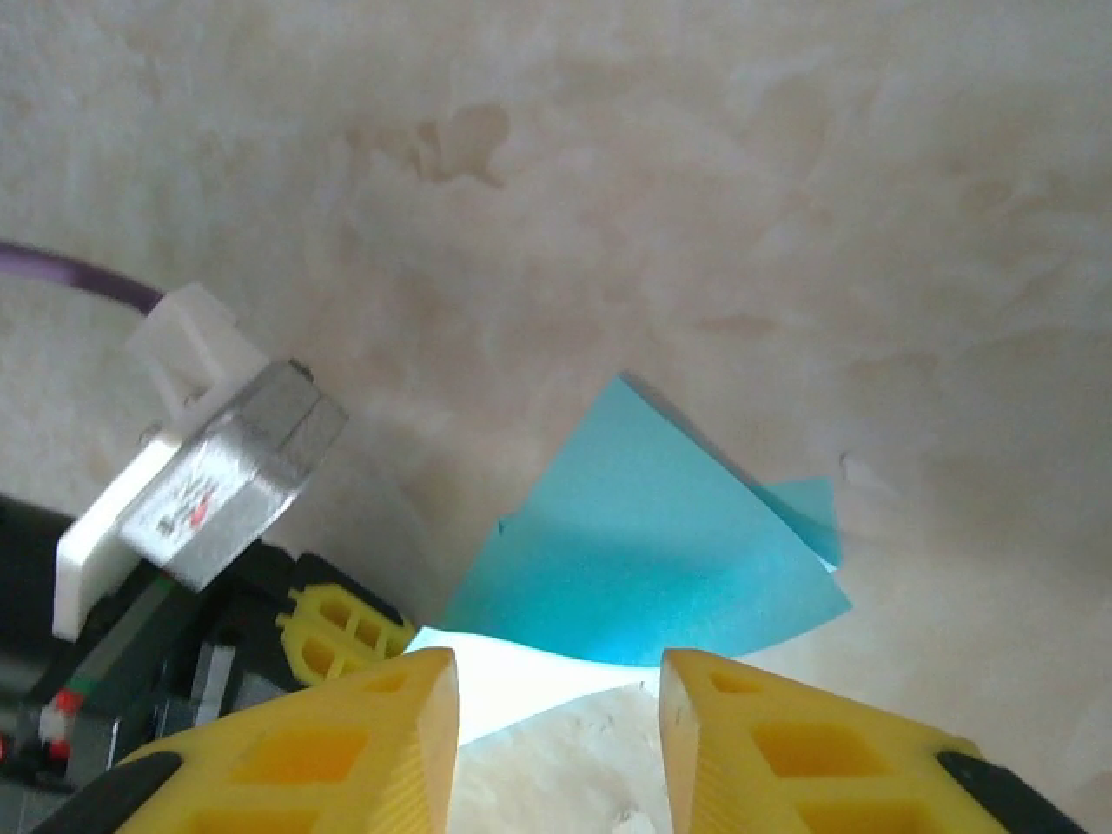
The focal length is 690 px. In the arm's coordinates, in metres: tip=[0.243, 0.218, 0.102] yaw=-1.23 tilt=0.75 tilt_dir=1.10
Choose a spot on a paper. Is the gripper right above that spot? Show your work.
Paper: pixel (638, 551)
Where the gripper would land: (755, 585)
Error right in the image: about -0.032 m
Error up in the image: about 0.006 m
Image right, in the arm's axes = (cos(yaw), sin(yaw)) = (cos(-1.23), sin(-1.23)) = (0.334, -0.942)
Image up, in the arm's axes = (-sin(yaw), cos(yaw)) = (0.942, 0.334)
Move = error right * image right + error up * image up = -0.032 * (0.334, -0.942) + 0.006 * (0.942, 0.334) = (-0.005, 0.032) m
New position = tip + move = (0.243, 0.218) + (-0.005, 0.032) = (0.238, 0.250) m
Distance to move = sqrt((-0.005)^2 + 0.032^2) = 0.032 m
Lined up (within 0.02 m)? 0.032 >= 0.02, so no
